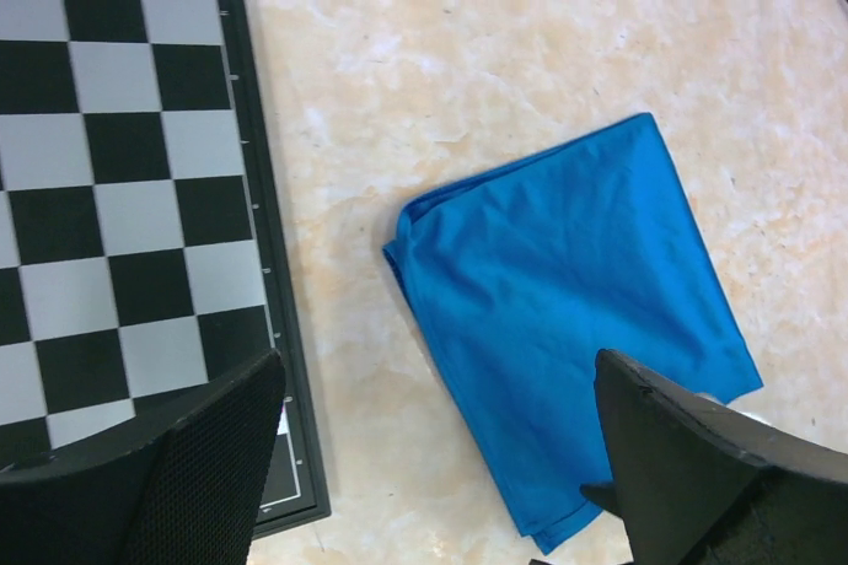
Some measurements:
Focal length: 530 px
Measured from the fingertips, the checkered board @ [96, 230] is 20.7 cm away.
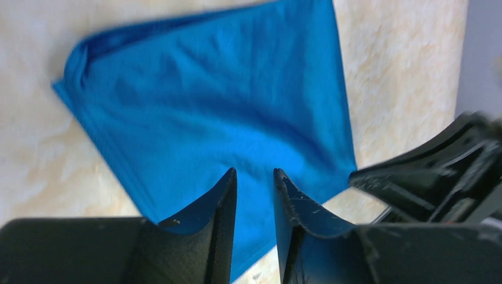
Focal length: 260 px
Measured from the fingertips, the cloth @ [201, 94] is 9.3 cm away.
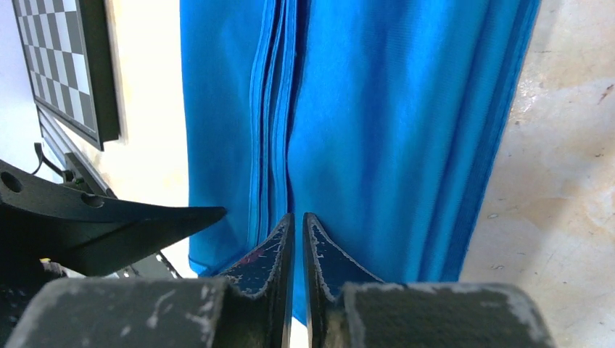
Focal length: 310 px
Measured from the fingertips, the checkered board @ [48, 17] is 37.9 cm away.
